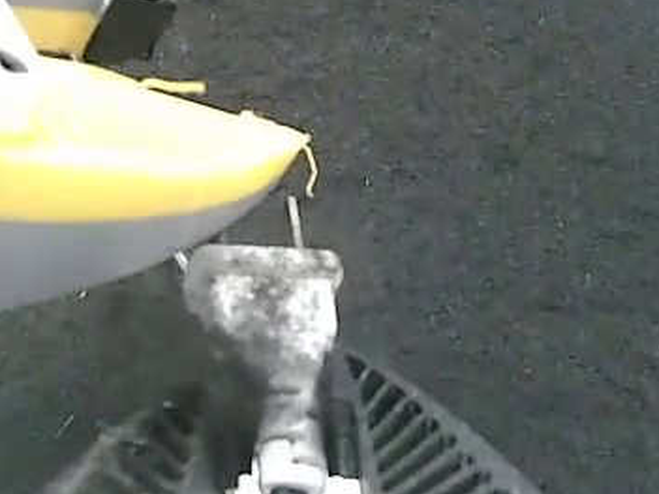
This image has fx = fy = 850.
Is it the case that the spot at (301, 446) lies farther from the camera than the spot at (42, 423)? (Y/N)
N
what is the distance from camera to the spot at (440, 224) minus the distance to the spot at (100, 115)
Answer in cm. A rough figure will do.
approximately 14 centimetres
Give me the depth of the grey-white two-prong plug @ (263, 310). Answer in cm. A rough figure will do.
approximately 11 centimetres
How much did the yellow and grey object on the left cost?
Can't tell from the photo
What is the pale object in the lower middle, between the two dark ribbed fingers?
Plug
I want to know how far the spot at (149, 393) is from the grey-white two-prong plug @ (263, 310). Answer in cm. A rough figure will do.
approximately 11 centimetres
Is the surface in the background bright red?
No, the surface is dark grey.
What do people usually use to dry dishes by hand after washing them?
A dish cloth
